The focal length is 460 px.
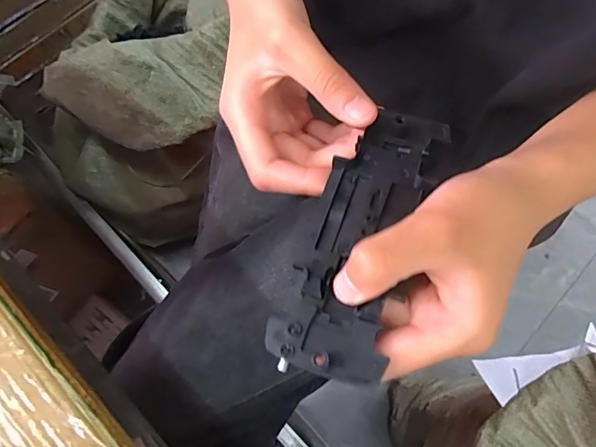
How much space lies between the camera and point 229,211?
453mm

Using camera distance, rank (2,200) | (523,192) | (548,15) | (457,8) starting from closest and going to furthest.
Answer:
1. (523,192)
2. (548,15)
3. (457,8)
4. (2,200)

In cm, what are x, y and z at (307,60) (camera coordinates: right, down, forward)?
(0.4, -7.4, 20.9)

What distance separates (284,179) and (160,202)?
58.6 centimetres

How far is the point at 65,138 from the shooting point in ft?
2.761

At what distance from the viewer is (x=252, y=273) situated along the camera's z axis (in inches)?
15.73

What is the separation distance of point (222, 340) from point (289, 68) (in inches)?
9.71

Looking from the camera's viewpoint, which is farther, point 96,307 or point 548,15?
point 96,307

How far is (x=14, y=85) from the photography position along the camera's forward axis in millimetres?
910

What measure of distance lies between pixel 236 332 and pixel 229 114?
8.41 inches

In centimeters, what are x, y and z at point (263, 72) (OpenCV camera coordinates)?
(-1.6, -7.3, 22.4)

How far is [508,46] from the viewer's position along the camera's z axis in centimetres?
27.8

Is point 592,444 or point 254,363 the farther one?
point 592,444

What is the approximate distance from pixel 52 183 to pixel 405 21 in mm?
737

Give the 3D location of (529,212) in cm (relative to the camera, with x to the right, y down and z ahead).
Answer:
(9.6, -0.4, 19.2)

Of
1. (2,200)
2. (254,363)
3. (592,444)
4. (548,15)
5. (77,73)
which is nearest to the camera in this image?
(548,15)

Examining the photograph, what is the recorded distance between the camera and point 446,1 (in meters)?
0.290

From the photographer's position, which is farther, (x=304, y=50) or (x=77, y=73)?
(x=77, y=73)

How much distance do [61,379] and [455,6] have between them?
29.6 cm

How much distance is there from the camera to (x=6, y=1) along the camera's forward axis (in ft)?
2.646

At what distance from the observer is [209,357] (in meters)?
0.383

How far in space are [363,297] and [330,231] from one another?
0.127 feet

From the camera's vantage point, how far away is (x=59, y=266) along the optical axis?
2.604 ft
